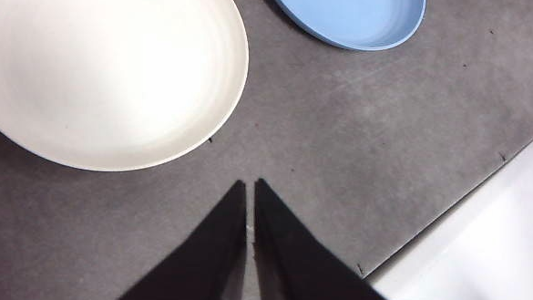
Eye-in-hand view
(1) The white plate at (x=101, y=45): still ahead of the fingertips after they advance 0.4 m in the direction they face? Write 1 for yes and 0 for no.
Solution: 0
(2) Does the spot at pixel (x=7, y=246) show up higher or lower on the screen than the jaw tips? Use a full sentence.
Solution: In the picture, the spot at pixel (x=7, y=246) appears lower than the jaw tips.
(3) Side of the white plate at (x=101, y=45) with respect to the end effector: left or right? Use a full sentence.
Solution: To grasp the white plate at (x=101, y=45), the jaws have to slide left.
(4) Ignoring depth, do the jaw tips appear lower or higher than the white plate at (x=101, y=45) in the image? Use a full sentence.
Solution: The jaw tips are lower in the image.
